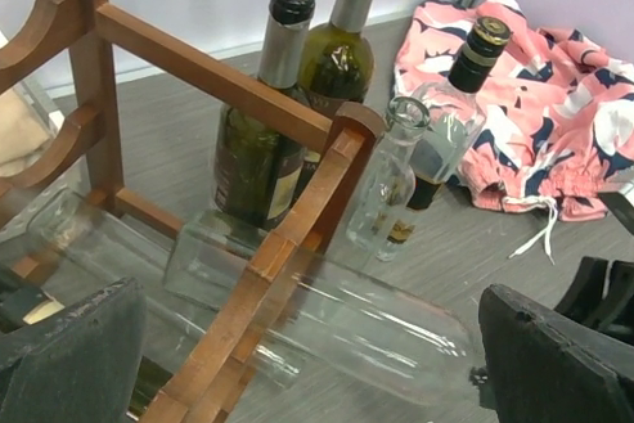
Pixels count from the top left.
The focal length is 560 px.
**Is the gap between the fingertips and the rack at x=76, y=22 smaller than 700 millimeters?**
yes

**Find the left/right offset of the dark green wine bottle at x=337, y=59 relative to the tips of the gripper. Give it in mm.**
right by 17 millimeters

**how far in front of the tool tip is the dark green wine bottle at x=337, y=59, along the approach
Give it in mm.**
325 millimeters

